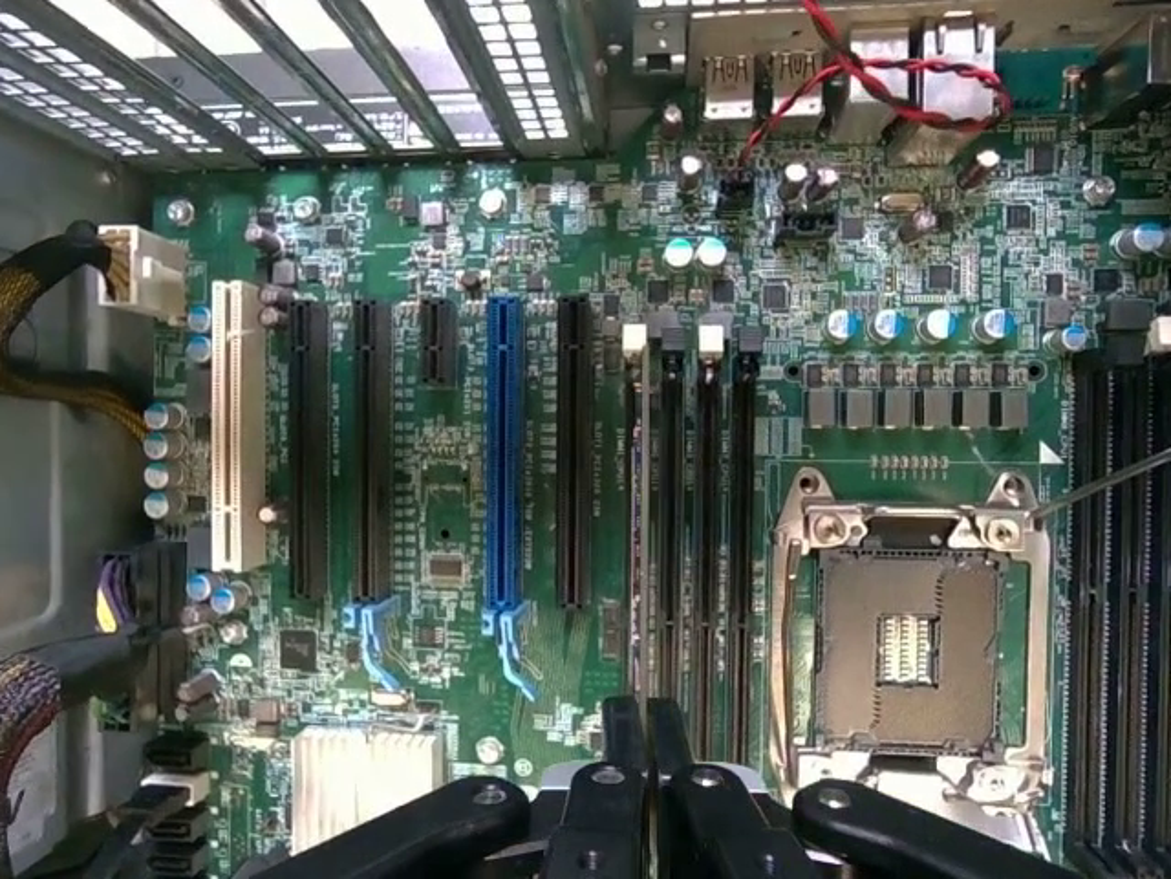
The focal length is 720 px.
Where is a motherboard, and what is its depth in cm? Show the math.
Position in the image: (522, 444)
Opposite edges: (146, 475), (1145, 454)
Size in the image = √((1145 − 146)² + (475 − 454)²) = 999 px
Actual size ≈ 29.1 cm
Distance from the camera = focal length × actual size ÷ size in the image = 720 × 29.1 ÷ 999 = 21.0 cm
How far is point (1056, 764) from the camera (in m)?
0.203
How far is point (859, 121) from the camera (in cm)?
19.1
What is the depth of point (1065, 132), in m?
0.200
